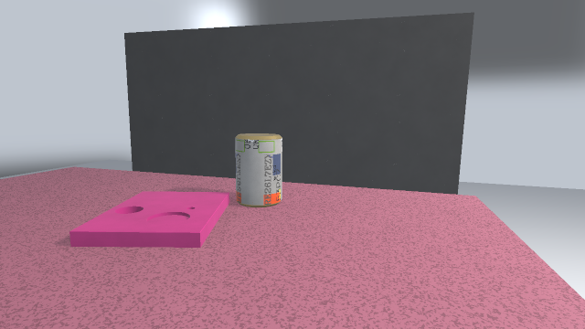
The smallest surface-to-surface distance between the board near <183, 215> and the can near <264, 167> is 1.0 cm.
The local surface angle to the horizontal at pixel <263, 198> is 90°.
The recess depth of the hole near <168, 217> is 0.4 cm.
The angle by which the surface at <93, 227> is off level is 1°.
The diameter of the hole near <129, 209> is 3.4 cm.
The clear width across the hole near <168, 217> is 5.0 cm.
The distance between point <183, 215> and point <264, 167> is 13.8 cm.
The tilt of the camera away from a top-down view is 81°.
